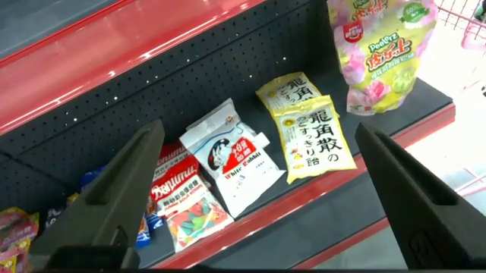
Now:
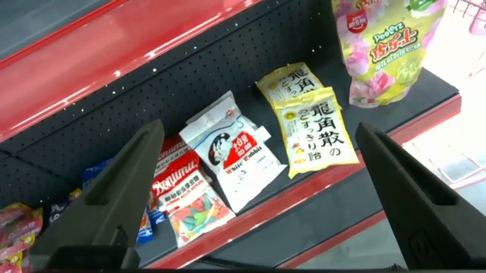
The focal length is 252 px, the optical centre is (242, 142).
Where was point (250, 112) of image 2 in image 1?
[250, 119]
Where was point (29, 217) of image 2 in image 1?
[26, 221]
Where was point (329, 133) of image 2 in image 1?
[327, 140]
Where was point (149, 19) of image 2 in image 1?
[157, 15]
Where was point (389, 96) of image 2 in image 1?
[386, 104]
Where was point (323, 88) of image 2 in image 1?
[321, 96]
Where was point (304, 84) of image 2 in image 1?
[303, 92]
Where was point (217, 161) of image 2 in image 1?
[216, 166]
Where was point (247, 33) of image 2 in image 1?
[248, 43]
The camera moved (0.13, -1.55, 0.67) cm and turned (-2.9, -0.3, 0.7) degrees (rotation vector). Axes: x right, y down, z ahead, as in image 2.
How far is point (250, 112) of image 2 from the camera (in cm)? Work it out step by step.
Same point in image 1: (250, 119)
Lens distortion: small
Without the rotation = (250, 119) rotated by (2.9, 0.3, -0.7) degrees = (251, 106)
Shift in y = 106 - 112 = -6 px, too small to triangulate
Depth ≈ 61.1 cm
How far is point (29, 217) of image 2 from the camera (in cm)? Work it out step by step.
Same point in image 1: (26, 221)
Lens distortion: small
Without the rotation = (26, 221) rotated by (2.9, 0.3, -0.7) degrees = (32, 209)
Shift in y = 209 - 217 = -8 px, too small to triangulate
Depth ≈ 63.6 cm
